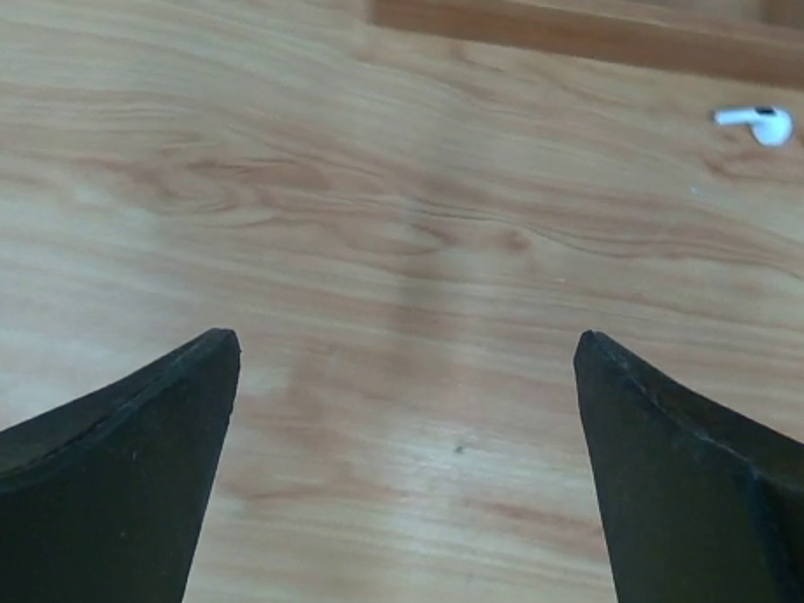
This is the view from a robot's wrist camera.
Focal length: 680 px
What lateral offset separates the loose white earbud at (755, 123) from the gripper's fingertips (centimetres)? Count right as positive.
14.6

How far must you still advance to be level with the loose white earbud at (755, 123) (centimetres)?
15.4

